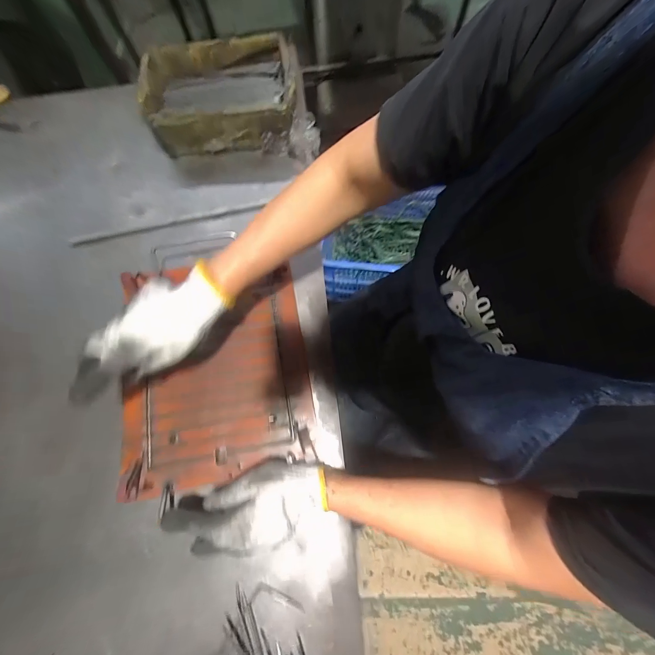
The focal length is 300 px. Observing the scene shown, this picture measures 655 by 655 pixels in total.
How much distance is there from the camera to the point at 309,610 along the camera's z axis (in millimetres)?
346

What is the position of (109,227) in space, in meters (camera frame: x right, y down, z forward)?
(-0.359, -0.165, 0.500)

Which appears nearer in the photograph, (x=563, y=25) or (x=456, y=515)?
(x=563, y=25)

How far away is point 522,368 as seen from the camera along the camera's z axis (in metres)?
0.213

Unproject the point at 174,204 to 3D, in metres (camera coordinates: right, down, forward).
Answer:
(-0.263, -0.212, 0.521)

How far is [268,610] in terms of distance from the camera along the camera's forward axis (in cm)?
34.1

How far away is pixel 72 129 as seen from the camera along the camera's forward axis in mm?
610

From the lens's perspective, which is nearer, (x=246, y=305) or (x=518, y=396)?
(x=518, y=396)

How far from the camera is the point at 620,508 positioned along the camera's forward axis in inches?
7.56

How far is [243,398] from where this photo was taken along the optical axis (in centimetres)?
40.4

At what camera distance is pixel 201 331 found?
0.319m

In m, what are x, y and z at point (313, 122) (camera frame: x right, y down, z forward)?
(-0.026, -0.362, 0.535)

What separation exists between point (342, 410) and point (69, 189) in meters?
0.714

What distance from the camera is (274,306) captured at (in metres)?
0.441

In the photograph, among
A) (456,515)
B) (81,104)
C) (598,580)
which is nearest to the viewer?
(598,580)

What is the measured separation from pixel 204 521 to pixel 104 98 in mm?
797

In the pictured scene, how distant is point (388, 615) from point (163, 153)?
1335 millimetres

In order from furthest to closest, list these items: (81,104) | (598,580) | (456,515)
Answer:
(81,104) > (456,515) > (598,580)

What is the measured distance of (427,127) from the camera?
9.43 inches

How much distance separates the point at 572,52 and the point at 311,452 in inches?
15.29

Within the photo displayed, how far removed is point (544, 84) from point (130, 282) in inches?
19.21

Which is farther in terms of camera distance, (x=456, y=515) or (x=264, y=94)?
(x=264, y=94)

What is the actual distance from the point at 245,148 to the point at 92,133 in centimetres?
34.6
